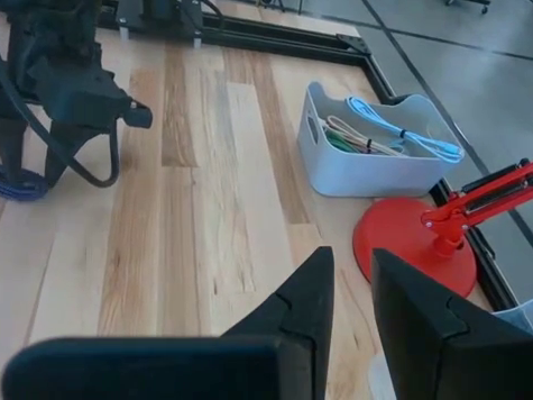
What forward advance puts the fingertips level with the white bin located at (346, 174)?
Around 0.320 m to go.
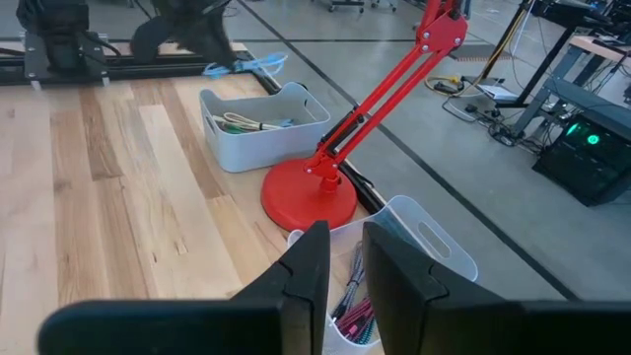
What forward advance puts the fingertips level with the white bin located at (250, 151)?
Around 0.387 m to go.
